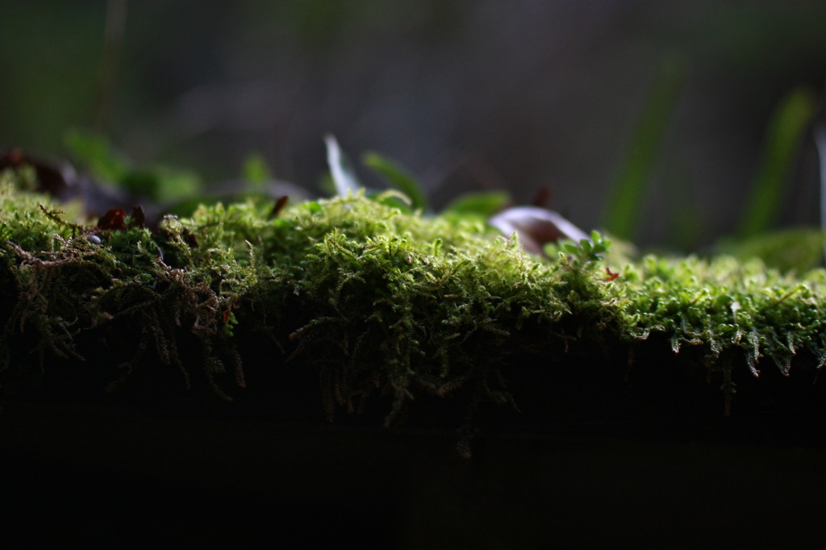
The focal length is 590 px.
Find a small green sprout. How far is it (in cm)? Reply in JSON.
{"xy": [589, 248], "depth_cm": 15.5}
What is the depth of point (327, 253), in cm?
14.8
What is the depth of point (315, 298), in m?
0.143
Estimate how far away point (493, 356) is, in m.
0.141
